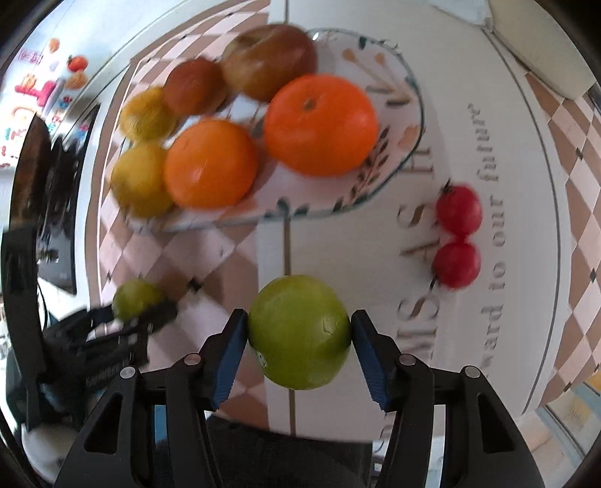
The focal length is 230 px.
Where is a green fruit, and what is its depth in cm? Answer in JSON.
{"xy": [299, 326], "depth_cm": 9.3}
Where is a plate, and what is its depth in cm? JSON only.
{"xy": [374, 65], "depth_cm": 11.5}
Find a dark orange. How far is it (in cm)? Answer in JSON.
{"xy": [320, 126], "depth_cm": 9.4}
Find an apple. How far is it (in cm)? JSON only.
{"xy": [276, 67], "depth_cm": 9.8}
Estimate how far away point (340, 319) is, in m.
0.10
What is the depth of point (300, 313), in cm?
9.5
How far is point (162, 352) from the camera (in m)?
0.20
